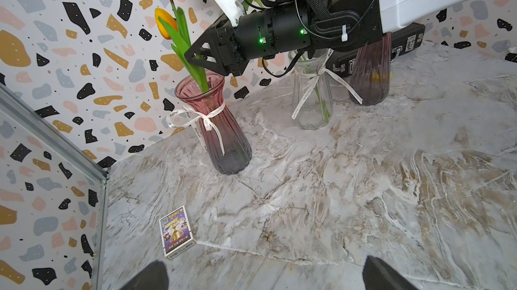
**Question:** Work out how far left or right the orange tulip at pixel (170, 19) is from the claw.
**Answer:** About 14.7 cm left, I think.

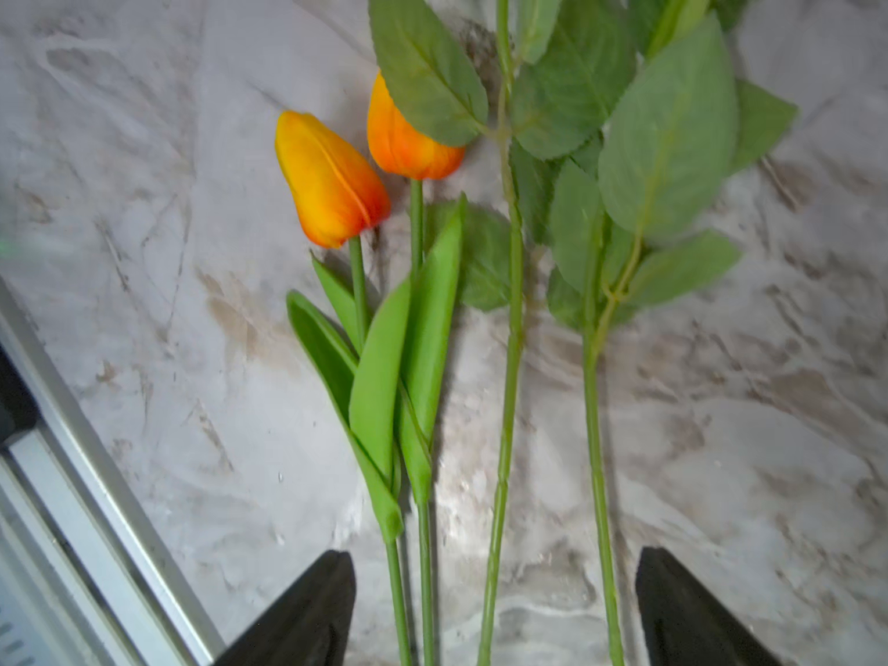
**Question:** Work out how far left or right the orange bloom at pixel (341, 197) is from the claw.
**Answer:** About 5.7 cm left, I think.

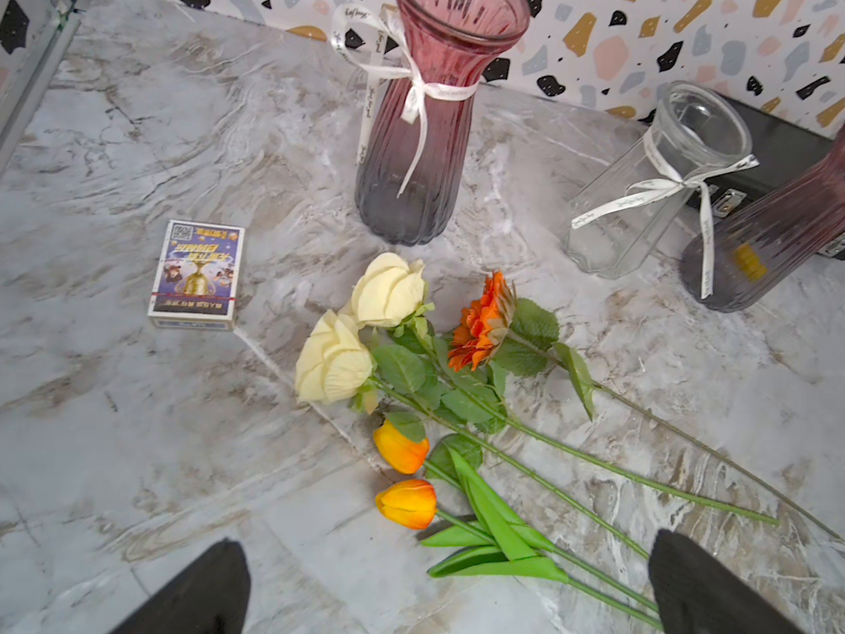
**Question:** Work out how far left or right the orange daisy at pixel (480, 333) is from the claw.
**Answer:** About 2.5 cm right, I think.

